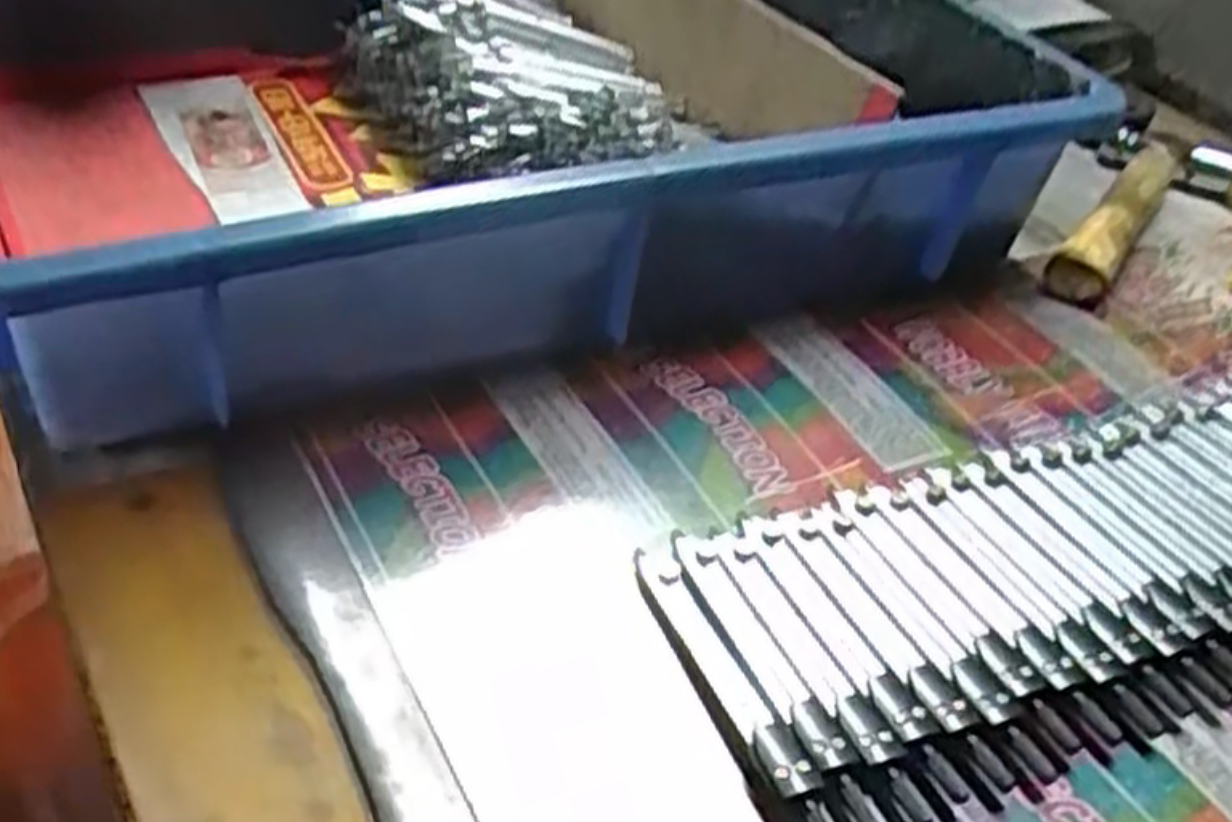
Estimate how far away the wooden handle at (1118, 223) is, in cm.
53.0
